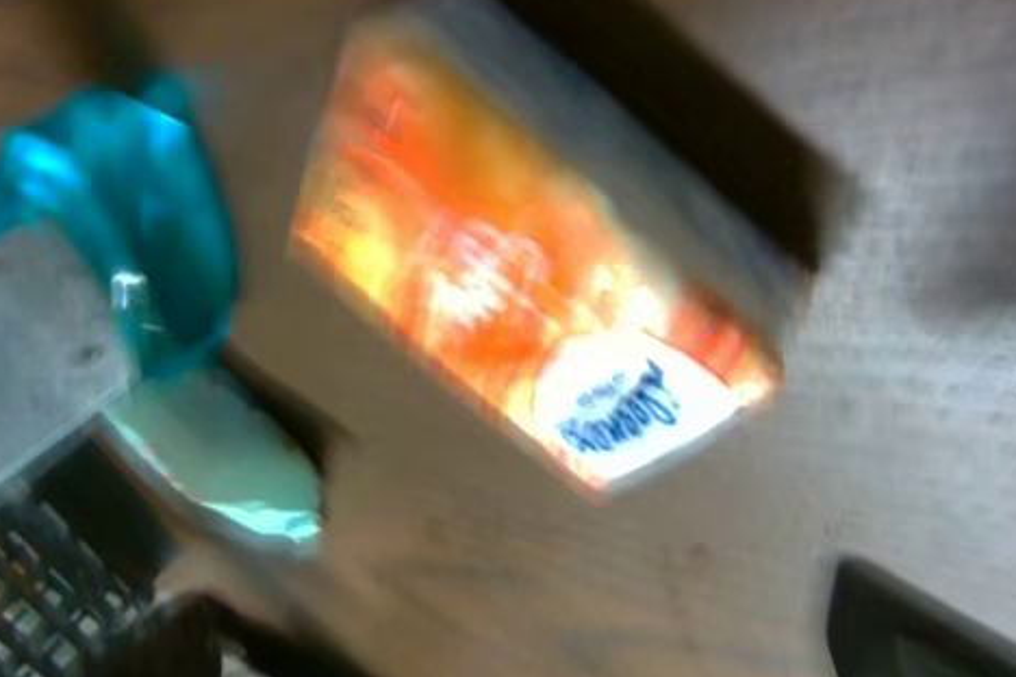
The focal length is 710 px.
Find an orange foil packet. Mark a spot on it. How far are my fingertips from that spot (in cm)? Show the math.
Where the fingertips would meet: pixel (500, 632), depth ≈ 9.5 cm
Orange foil packet: pixel (456, 224), depth ≈ 9.9 cm
Forward = object depth − fingertip depth = 9.9 − 9.5 = 0.4 cm
Right of the fingertips ≈ -0.6 cm
Down from the fingertips ≈ -5.6 cm
Straight-line distance = √(forward² + right² + down²) = √(0.4² + (-0.6)² + (-5.6)²) = 5.6 cm
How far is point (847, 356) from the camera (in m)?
0.112
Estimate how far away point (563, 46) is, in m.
0.105
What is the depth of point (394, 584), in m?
0.300
